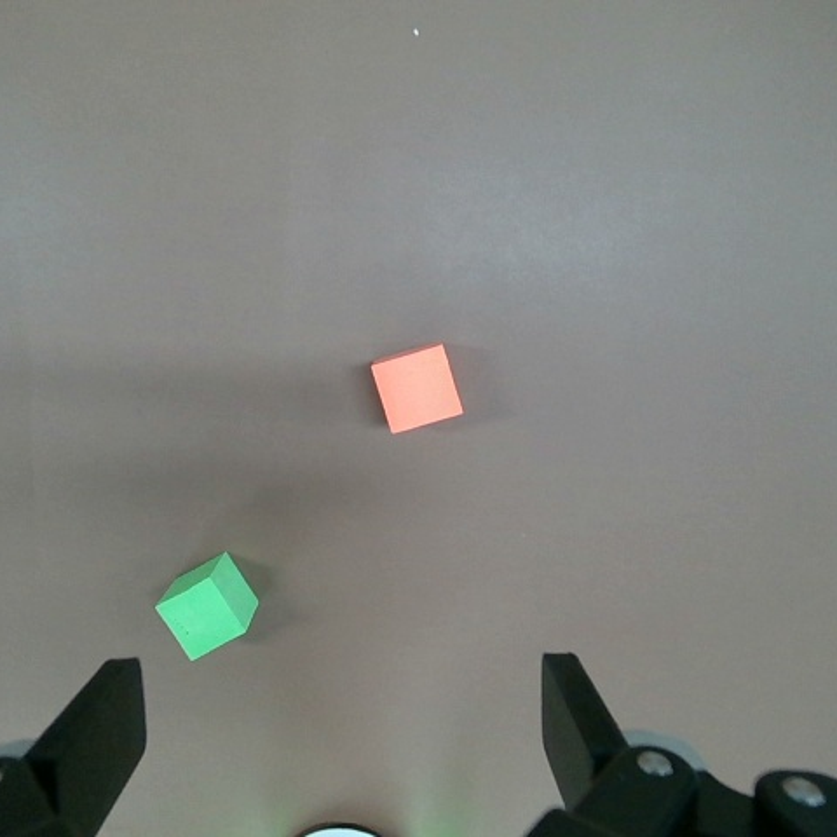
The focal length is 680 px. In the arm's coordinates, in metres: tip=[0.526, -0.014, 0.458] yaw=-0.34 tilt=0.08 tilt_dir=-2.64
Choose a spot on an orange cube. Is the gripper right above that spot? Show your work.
Orange cube: at (415, 384)
Going straight down, the gripper lands at: (396, 407)
Offset right in the picture: about 0.017 m
Offset up in the picture: about 0.019 m
Picture right, in the arm's axes = (cos(yaw), sin(yaw)) = (cos(-0.34), sin(-0.34)) = (0.943, -0.333)
Picture up, in the arm's axes = (-sin(yaw), cos(yaw)) = (0.333, 0.943)
Move = offset right * picture right + offset up * picture up = 0.017 * (0.943, -0.333) + 0.019 * (0.333, 0.943) = (0.022, 0.012) m
Target = tip + move = (0.526, -0.014) + (0.022, 0.012) = (0.548, -0.002) m
Distance to move = sqrt(0.022^2 + 0.012^2) = 0.025 m
Lined up (within 0.02 m)? 0.025 >= 0.02, so no
